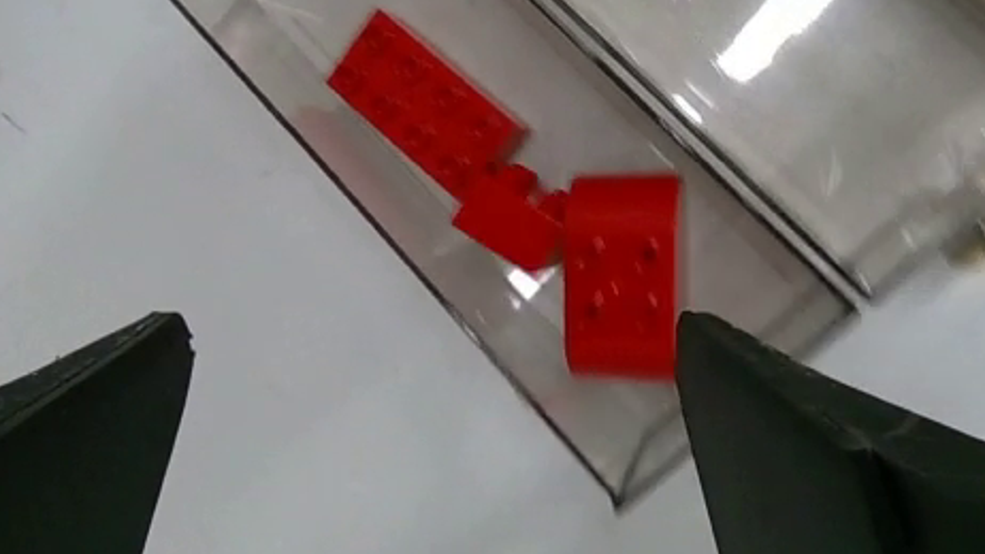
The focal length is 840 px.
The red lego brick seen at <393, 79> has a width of 3 cm.
